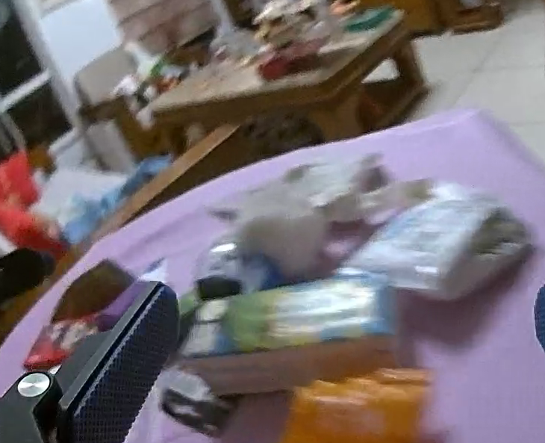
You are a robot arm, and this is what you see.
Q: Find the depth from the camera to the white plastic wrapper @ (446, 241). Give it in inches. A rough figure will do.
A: 10
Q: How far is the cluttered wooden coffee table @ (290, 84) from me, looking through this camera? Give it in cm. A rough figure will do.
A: 180
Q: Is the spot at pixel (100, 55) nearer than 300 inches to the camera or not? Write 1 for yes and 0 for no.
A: 1
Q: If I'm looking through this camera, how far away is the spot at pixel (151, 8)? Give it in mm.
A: 3717
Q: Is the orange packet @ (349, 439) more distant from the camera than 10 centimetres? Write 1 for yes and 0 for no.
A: 1
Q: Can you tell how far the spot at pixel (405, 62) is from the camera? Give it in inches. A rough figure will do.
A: 85
